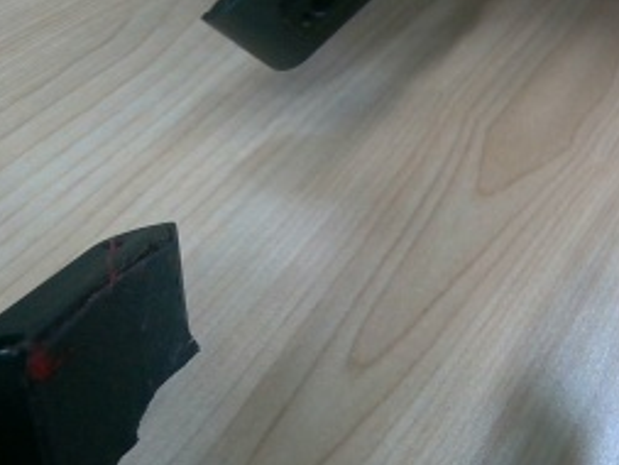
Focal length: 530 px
Query: Which is closer: the surface at (1, 37), the surface at (358, 167)?
Result: surface at (358, 167)
Query: Between the surface at (289, 162) and the surface at (138, 8), which is nearer the lens?
Result: surface at (289, 162)
Query: Please report the distance between the lens and the surface at (436, 206). Use cm. Just the number.
Result: 13.9
Query: distance from camera to the surface at (233, 226)? Use cm. Just the number.
Result: 14.2
Query: How far into the scene is the surface at (162, 99), counting from the camera? Use cm. Just the number.
Result: 16.7
